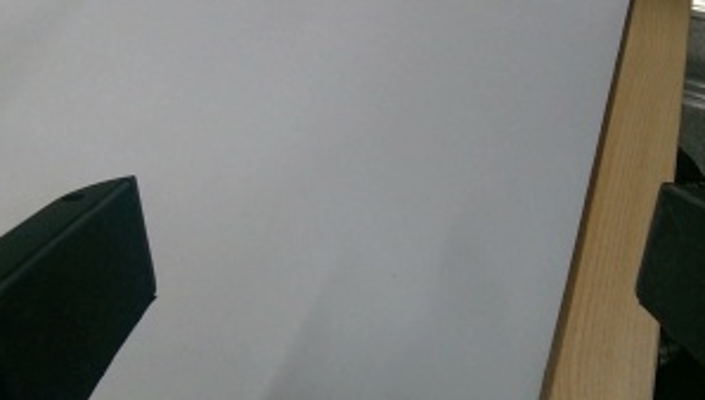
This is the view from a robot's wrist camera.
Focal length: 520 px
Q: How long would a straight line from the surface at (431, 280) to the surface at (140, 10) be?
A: 20.0cm.
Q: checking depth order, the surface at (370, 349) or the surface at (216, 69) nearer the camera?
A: The surface at (370, 349).
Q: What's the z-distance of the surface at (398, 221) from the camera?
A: 17.2cm.
